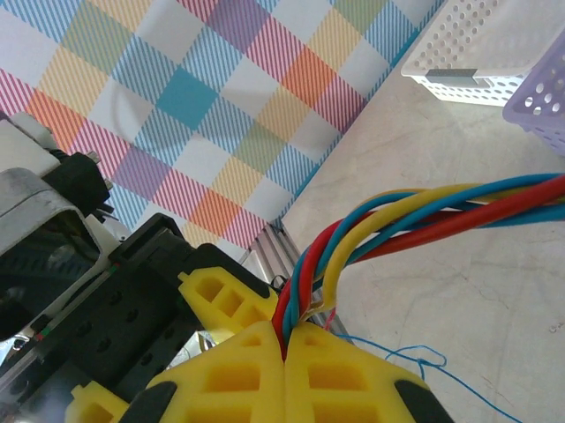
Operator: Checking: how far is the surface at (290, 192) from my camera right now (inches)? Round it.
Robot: The surface at (290, 192) sits 31 in from the camera.
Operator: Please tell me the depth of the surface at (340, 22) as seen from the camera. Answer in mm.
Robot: The range from the camera to the surface at (340, 22) is 679 mm.
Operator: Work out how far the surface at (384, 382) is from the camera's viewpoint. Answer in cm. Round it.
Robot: The distance between the lens and the surface at (384, 382) is 6 cm.
